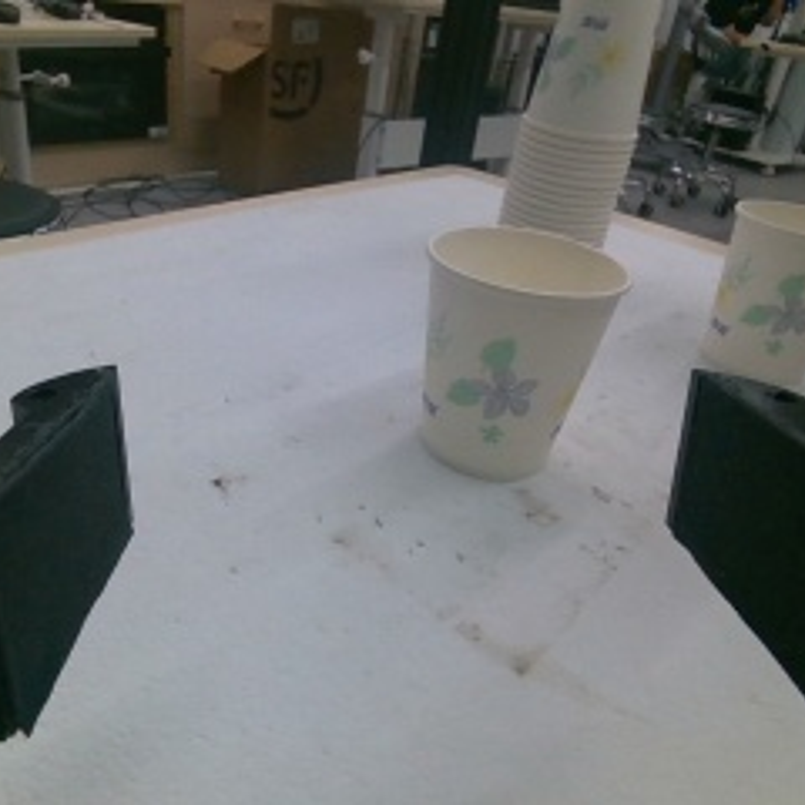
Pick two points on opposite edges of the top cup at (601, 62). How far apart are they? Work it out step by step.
Actual span ≈ 5.8 cm
Endpoints: (547, 51), (646, 72)
Span in pixels = √((646 − 547)² + (72 − 51)²) = 101 px
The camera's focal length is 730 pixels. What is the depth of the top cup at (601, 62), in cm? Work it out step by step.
Distance from the camera = focal length × actual span ÷ span in pixels = 730 × 5.8 ÷ 101 = 41.9 cm
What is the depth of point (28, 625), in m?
0.073
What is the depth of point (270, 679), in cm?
19.5
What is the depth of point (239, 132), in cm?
266.1
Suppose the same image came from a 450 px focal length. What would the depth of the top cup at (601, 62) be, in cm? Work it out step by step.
Distance from the camera = focal length × actual span ÷ span in pixels = 450 × 5.8 ÷ 101 = 25.8 cm
